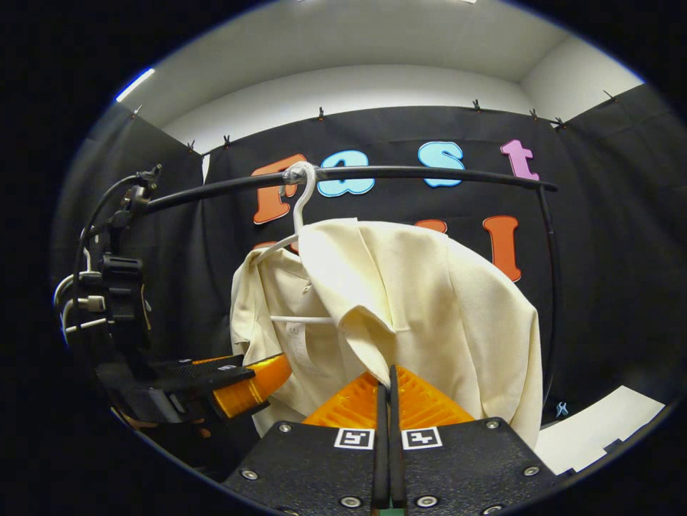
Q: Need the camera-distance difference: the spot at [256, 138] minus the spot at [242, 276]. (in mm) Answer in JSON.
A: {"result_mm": 776}
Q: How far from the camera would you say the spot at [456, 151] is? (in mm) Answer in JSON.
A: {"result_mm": 844}
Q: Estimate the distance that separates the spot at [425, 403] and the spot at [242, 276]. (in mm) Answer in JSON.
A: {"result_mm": 260}
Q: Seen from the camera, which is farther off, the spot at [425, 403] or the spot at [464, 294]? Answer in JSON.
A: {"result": "spot at [464, 294]"}
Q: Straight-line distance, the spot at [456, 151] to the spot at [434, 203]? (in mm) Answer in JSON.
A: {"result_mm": 341}
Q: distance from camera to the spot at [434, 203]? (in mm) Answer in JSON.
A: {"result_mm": 830}
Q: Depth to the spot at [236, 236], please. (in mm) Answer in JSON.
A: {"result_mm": 1032}
